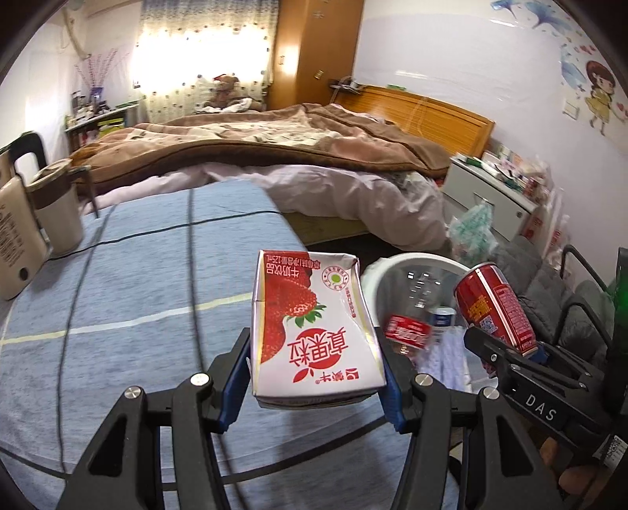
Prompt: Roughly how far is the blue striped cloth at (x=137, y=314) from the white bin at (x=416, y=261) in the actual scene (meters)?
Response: 0.355 m

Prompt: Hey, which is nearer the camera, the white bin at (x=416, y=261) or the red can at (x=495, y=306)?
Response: the red can

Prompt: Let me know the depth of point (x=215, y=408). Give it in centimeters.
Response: 6.4 cm

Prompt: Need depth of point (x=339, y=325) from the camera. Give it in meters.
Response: 0.098 m

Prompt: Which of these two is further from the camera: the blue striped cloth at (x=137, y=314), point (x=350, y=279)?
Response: the blue striped cloth at (x=137, y=314)

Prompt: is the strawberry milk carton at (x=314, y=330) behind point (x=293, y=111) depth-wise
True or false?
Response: false

